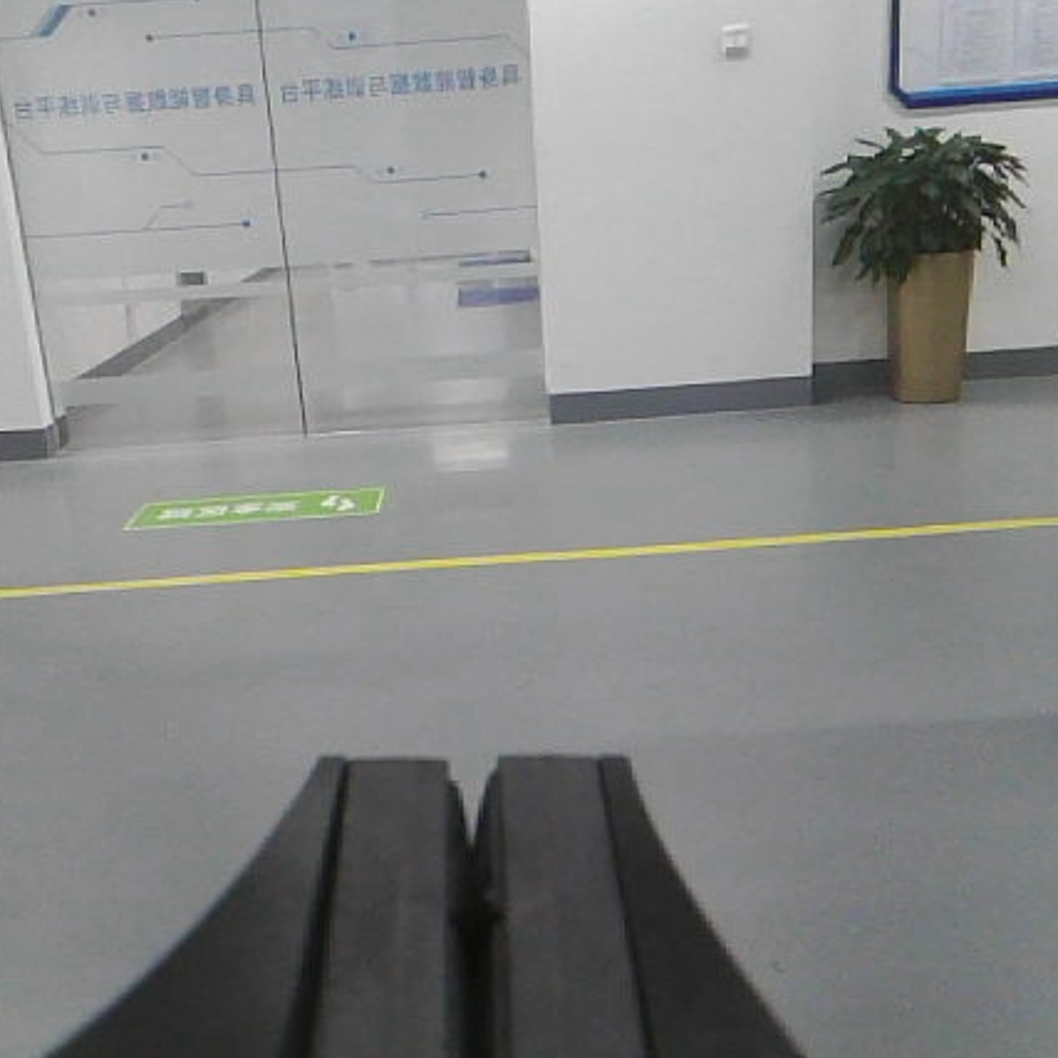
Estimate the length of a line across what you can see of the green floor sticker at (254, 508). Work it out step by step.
True span ≈ 73.9 cm
Endpoints: (131, 517), (386, 499)
Apparent span = √((386 - 131)² + (517 - 499)²) = 256 px
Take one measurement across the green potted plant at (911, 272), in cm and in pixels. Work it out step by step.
True span ≈ 92.0 cm
Endpoints: (895, 396), (931, 126)
Apparent span = √((931 - 895)² + (396 - 126)²) = 272 px
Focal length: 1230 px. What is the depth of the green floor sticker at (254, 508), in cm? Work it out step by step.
Depth = focal length × true span / apparent span = 1230 × 73.9 / 256 = 355.1 cm
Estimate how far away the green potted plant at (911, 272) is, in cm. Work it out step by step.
Depth = focal length × true span / apparent span = 1230 × 92.0 / 272 = 416.0 cm
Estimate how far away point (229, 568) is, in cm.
305.7
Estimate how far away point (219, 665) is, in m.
2.480
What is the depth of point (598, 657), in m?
2.387
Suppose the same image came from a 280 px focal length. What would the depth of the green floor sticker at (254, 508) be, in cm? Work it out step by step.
Depth = focal length × true span / apparent span = 280 × 73.9 / 256 = 80.8 cm
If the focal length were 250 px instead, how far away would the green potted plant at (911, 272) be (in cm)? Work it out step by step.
Depth = focal length × true span / apparent span = 250 × 92.0 / 272 = 84.6 cm
